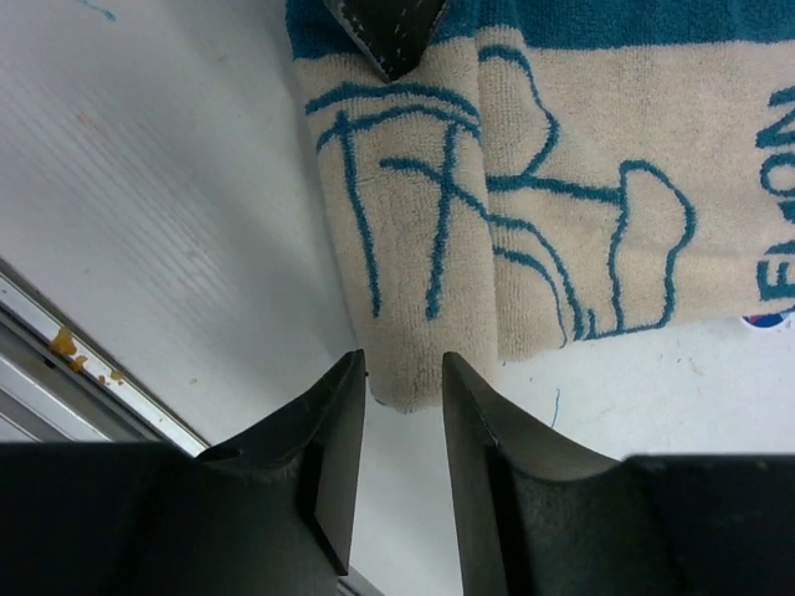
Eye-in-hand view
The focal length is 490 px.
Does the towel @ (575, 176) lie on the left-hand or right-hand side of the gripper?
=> right
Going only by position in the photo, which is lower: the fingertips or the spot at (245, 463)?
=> the spot at (245, 463)
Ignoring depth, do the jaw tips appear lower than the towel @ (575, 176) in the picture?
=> yes
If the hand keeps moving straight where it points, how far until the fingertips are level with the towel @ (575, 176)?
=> about 3.1in
